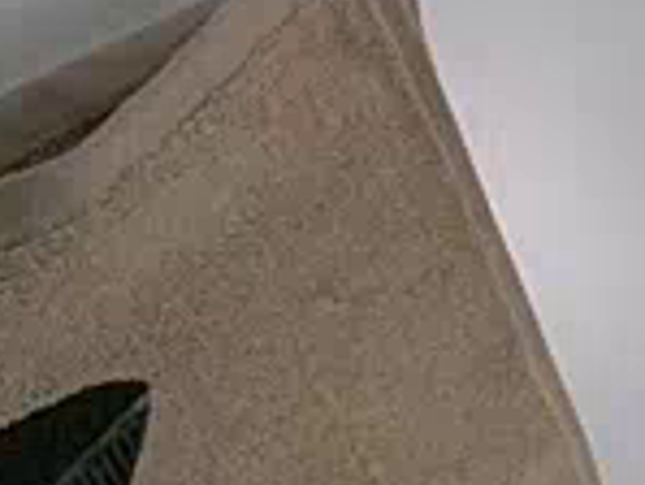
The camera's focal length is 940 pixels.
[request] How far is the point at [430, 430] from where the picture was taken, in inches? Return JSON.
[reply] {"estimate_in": 13.2}
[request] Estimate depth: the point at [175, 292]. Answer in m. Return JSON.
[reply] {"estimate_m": 0.271}
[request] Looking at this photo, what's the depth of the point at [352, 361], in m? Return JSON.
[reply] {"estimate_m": 0.311}
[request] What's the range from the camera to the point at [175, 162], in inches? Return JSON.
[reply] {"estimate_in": 10.4}
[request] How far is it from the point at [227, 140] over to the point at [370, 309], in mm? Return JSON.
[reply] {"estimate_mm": 76}
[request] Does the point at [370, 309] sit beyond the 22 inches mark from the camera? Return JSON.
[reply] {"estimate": false}
